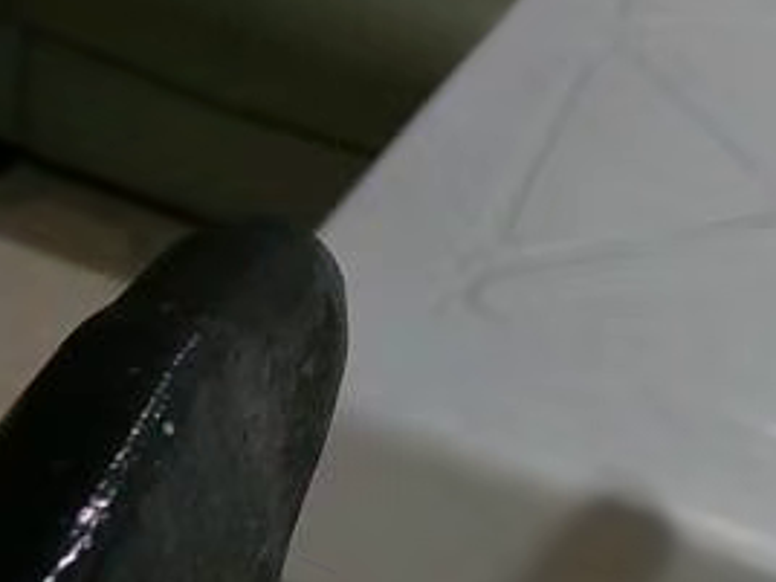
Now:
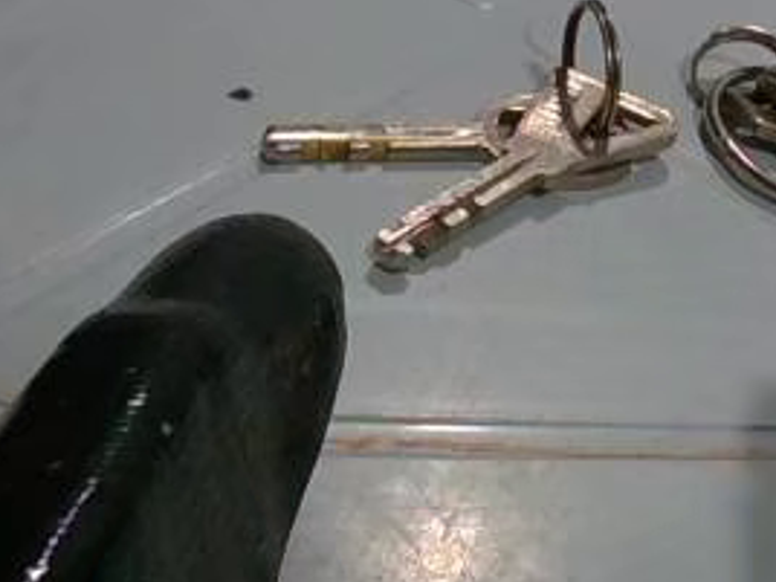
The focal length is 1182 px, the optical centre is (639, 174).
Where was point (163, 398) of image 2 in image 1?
on the gripper
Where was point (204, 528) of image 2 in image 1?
on the gripper
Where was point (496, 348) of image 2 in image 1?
out of view
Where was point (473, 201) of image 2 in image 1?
out of view
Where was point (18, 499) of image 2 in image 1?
on the gripper
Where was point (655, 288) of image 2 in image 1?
out of view
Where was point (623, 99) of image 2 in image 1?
out of view
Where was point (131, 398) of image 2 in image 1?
on the gripper
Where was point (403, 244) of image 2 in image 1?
out of view
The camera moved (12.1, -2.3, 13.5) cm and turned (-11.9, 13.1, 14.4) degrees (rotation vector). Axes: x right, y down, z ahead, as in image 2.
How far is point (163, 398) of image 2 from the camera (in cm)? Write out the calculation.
Same point in image 1: it moves with the camera, so can't triangulate
Depth ~ 6.9 cm
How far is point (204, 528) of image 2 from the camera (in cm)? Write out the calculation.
Same point in image 1: it moves with the camera, so can't triangulate
Depth ~ 7.3 cm
